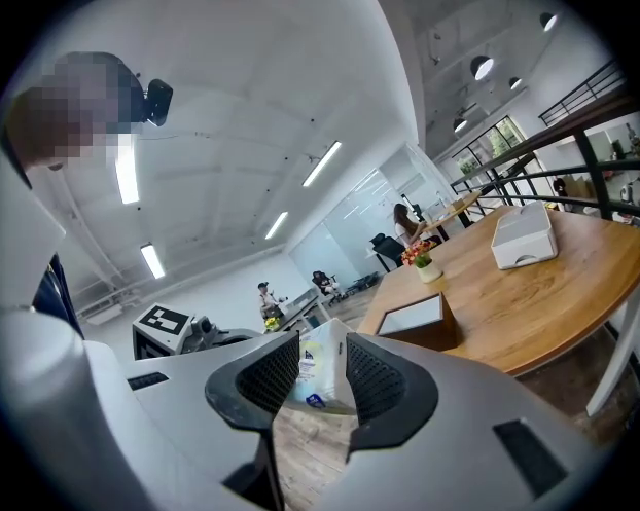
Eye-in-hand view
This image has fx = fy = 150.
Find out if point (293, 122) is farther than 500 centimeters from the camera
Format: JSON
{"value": false}
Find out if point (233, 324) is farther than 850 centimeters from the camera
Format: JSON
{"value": false}
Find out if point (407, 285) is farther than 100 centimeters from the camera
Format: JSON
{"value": false}
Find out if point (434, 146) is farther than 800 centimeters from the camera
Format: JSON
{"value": false}
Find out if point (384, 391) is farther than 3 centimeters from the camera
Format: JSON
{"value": true}
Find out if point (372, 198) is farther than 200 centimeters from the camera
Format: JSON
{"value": true}
